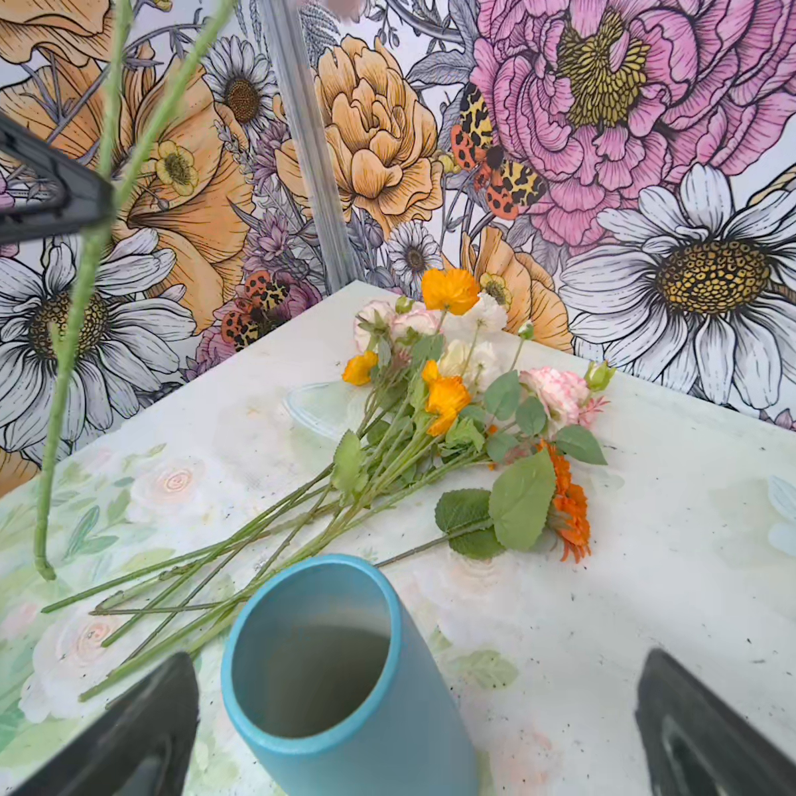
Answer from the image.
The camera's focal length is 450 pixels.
Which way is the blue vase at pixel (320, 642), left or right of the gripper jaws?
A. left
B. right
A.

How far is the blue vase at pixel (320, 642) from where the picture was taken?
A. 86.5 cm
B. 22.4 cm
C. 55.1 cm
D. 35.1 cm
B.

